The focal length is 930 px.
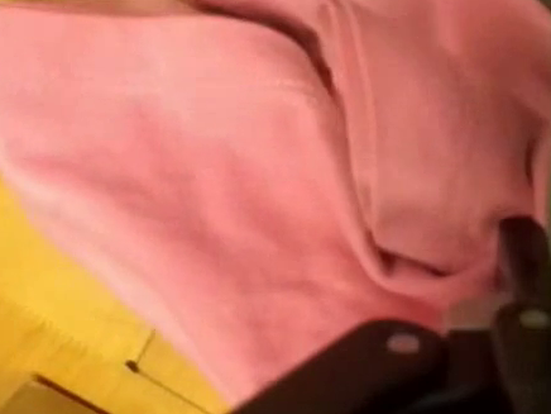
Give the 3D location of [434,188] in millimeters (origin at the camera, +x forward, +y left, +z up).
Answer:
(209, -36, 4)

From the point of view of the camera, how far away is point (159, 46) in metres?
0.234

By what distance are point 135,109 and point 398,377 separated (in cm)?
14.8

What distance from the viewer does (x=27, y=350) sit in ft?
1.285

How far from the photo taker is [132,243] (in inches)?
9.85

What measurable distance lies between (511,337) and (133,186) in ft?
0.485

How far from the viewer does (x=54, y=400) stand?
1.283ft

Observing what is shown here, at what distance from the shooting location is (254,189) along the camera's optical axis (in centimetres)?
23.8

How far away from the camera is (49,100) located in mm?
249

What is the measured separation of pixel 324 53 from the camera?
22.5 cm

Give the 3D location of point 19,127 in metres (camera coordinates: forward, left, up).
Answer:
(0.254, 0.066, 0.021)

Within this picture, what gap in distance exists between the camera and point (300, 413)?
4.22 inches

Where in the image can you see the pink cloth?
[348, 72]
